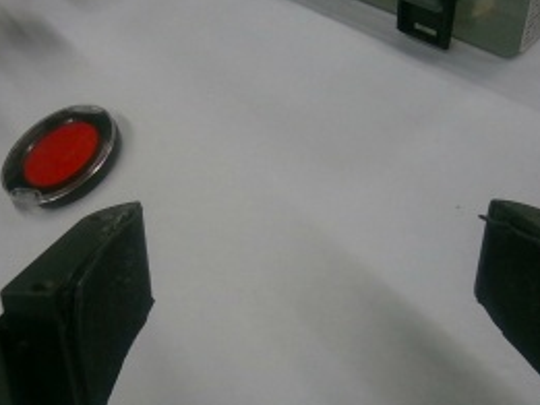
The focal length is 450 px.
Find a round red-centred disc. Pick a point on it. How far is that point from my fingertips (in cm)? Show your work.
Where the fingertips would meet: pixel (316, 263), depth ≈ 11.2 cm
Round red-centred disc: pixel (63, 149), depth ≈ 21.8 cm
Ahead = object depth - fingertip depth = 21.8 - 11.2 = 10.6 cm
Right of the fingertips ≈ -11.5 cm
Down from the fingertips ≈ -4.9 cm
Total distance = √(ahead² + right² + down²) = √(10.6² + (-11.5)² + (-4.9)²) = 16.4 cm
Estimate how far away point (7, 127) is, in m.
0.258
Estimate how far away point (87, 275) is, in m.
0.071
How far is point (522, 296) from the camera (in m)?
0.086
